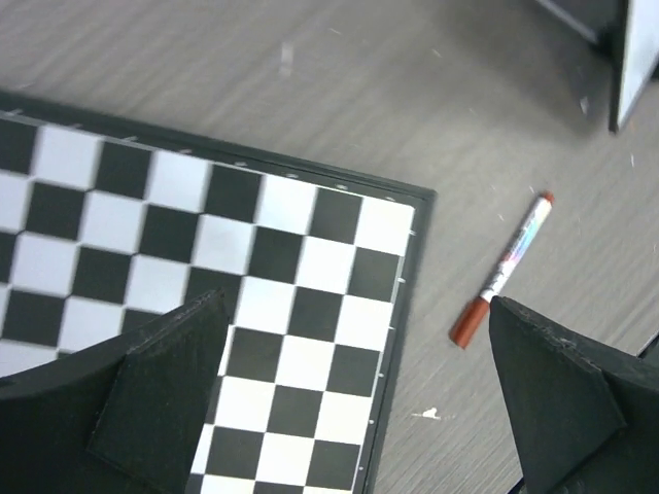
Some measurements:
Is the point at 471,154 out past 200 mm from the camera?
Yes
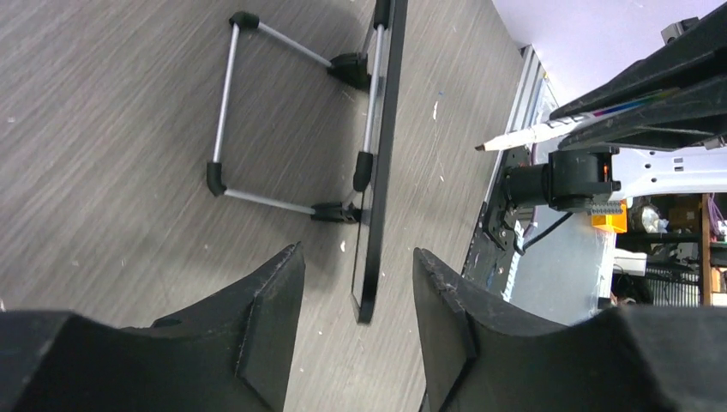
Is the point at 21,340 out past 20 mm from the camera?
Yes
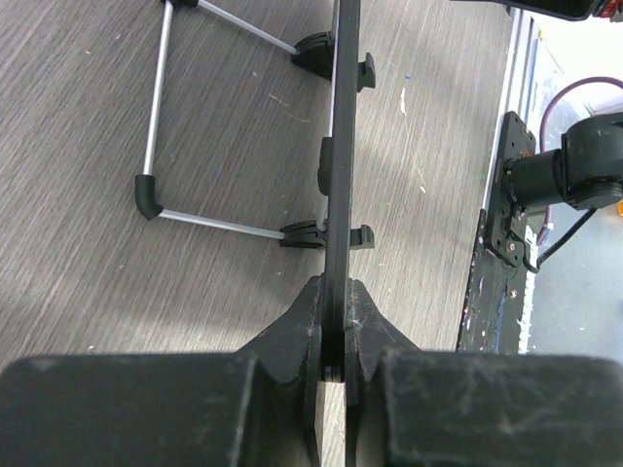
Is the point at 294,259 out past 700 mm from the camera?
No
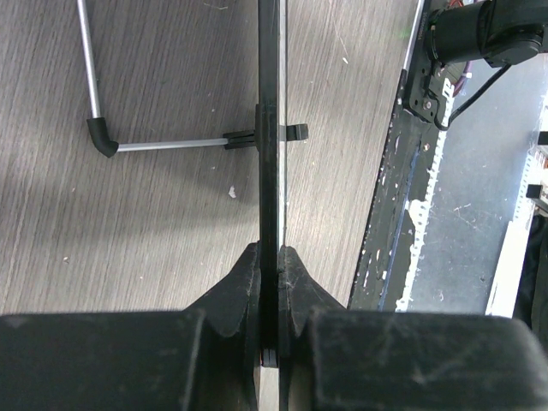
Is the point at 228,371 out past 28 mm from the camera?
Yes
